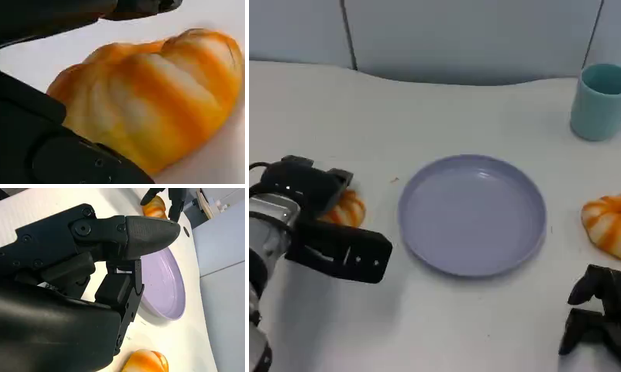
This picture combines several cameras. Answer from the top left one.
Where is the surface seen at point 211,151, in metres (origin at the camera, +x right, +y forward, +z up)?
(0.036, 0.129, -0.024)

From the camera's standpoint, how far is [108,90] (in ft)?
0.42

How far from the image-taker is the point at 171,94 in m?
0.12

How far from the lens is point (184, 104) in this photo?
0.402ft

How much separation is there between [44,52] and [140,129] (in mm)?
251

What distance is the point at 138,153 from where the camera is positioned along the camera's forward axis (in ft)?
0.40

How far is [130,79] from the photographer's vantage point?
12.6cm

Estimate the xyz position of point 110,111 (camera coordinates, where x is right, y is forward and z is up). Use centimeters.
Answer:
(-0.5, 12.3, -0.8)

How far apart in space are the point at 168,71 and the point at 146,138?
0.091ft

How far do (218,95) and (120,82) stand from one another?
0.131 ft

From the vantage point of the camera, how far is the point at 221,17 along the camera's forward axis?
0.19m

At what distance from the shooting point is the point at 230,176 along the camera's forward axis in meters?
0.12

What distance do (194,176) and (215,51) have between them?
0.171ft

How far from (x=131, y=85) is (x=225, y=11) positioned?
0.329 ft

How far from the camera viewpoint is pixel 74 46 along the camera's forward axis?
0.30m

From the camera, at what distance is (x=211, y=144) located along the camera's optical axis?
5.17 inches

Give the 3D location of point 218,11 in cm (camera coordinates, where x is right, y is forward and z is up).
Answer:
(5.9, 19.7, 5.0)
